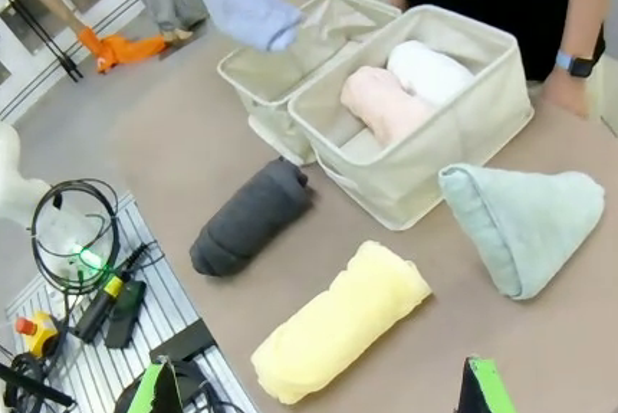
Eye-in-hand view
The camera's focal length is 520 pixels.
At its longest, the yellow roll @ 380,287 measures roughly 21.9 centimeters.
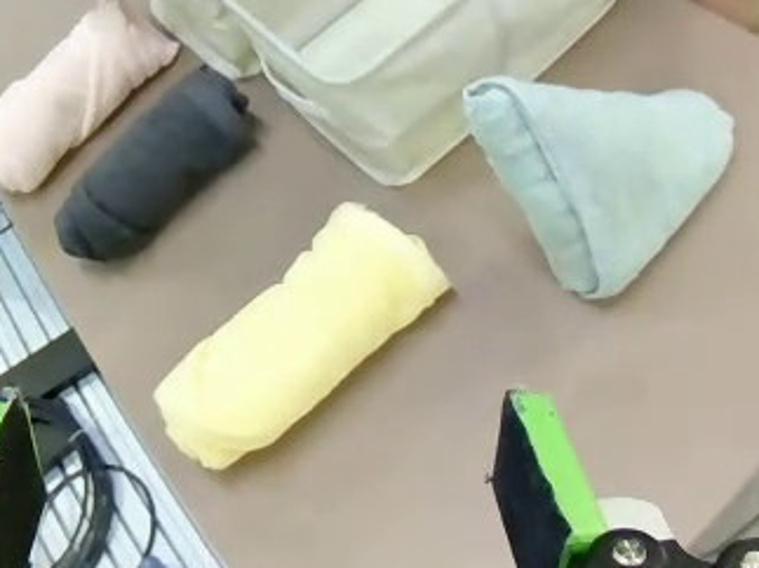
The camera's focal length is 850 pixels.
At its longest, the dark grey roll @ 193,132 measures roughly 21.2 centimeters.
